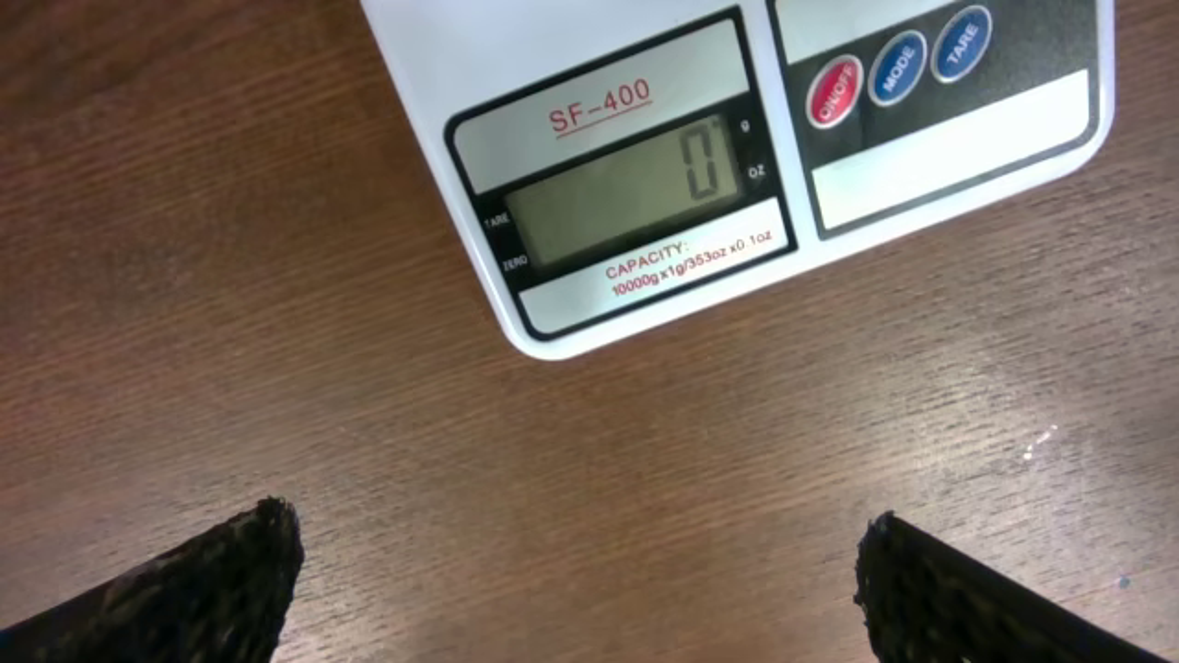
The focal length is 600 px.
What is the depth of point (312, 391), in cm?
16.5
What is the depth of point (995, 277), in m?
0.16
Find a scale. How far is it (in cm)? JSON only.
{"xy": [686, 146], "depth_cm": 13.4}
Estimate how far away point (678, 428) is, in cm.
17.0
